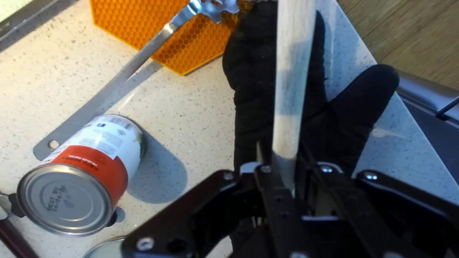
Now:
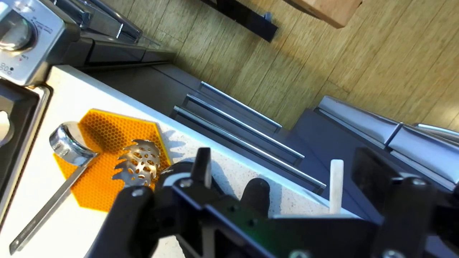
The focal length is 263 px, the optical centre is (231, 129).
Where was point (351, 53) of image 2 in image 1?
[397, 19]
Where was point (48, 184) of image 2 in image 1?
out of view
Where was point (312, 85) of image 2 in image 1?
hidden
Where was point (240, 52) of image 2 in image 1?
out of view
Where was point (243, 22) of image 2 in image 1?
out of view
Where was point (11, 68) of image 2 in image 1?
out of view
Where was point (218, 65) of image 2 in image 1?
out of view
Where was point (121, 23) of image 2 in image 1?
out of view
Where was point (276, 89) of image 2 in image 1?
hidden
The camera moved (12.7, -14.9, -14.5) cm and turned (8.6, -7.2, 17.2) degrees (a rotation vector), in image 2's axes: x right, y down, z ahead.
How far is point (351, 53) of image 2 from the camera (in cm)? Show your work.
In image 1: (397, 19)
Lens distortion: small
Without the rotation = (397, 19) rotated by (-8.6, 7.2, -17.2) degrees = (397, 7)
Parallax in x = 397 - 351 = 46 px
Pixels from centre = 397 - 231 = 166 px
Depth = (focal length * move right - pixels from centre * move ahead) / parallax = (263 * 12.7 - 166 * (-14.5)) / 46 = (3340.1 - (-2407)) / 46 = 5747.1 / 46 = 124.9 cm
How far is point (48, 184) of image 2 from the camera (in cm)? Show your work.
In image 1: out of view, so can't triangulate
Depth ≈ 42.3 cm
